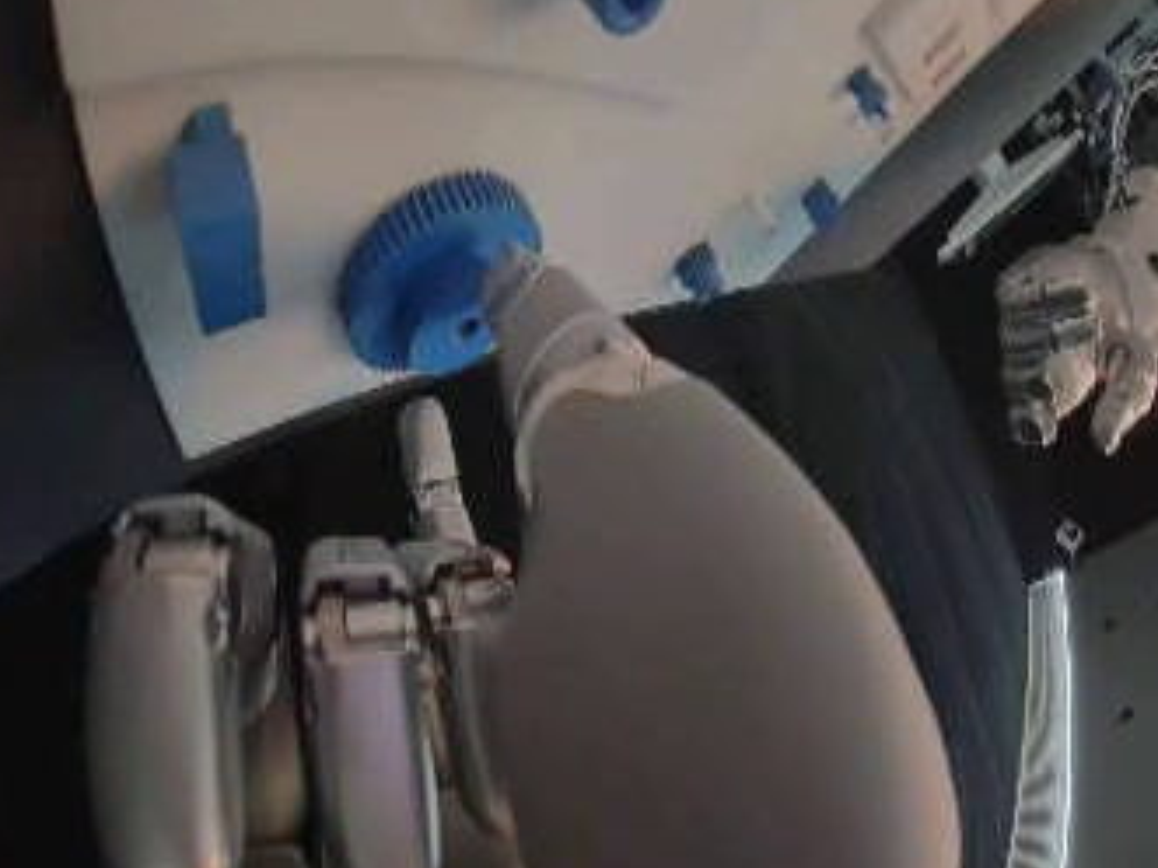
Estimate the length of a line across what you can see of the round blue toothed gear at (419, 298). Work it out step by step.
Physical size ≈ 5.5 cm
Edges: (383, 372), (483, 172)
Size in the image = sqrt((483 - 383)^2 + (372 - 172)^2) = 224 px
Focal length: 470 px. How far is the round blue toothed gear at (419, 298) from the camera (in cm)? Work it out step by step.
Distance from the camera = focal length * physical size / size in the image = 470 * 5.5 / 224 = 11.5 cm
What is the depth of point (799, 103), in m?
0.15
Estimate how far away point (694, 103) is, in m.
0.12
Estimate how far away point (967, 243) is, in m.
1.05
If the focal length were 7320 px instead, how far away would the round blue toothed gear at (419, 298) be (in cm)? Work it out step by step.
Distance from the camera = focal length * physical size / size in the image = 7320 * 5.5 / 224 = 179.7 cm
